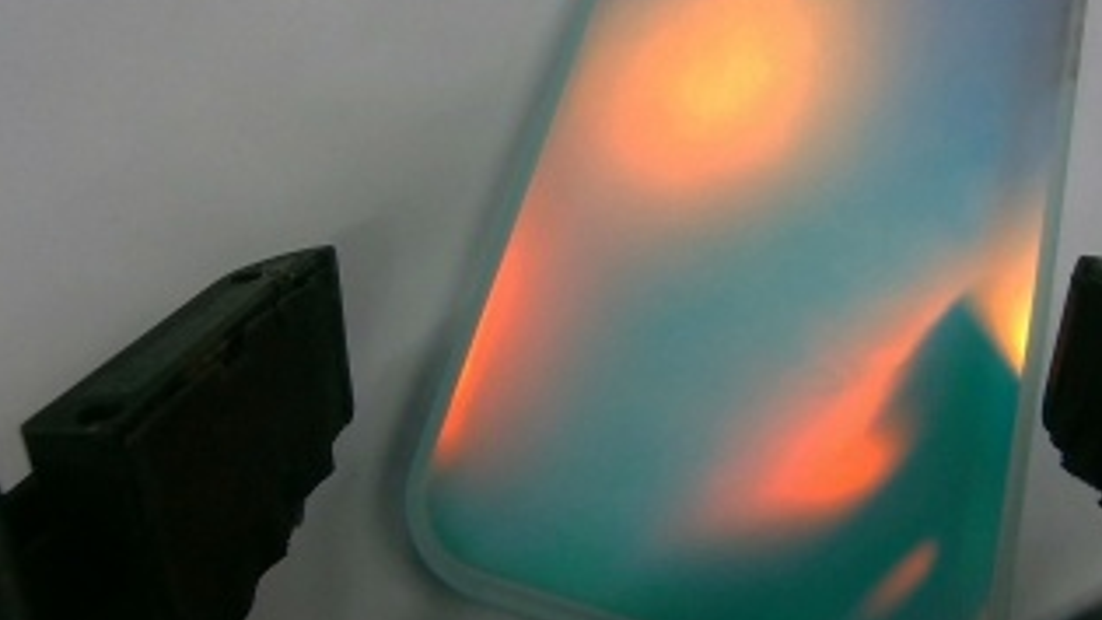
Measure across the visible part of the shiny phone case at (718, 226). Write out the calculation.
Physical size ≈ 8.3 cm
Endpoints: (496, 193), (1046, 276)
Size in the image = √((1046 − 496)² + (276 − 193)²) = 556 px
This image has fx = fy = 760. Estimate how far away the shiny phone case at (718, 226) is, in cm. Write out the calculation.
Distance = focal length × physical size / size in the image = 760 × 8.3 / 556 = 11.3 cm
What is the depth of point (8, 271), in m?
0.111
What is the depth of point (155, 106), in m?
0.119
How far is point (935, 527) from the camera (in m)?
0.101
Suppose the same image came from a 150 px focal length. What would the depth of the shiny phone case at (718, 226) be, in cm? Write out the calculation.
Distance = focal length × physical size / size in the image = 150 × 8.3 / 556 = 2.2 cm
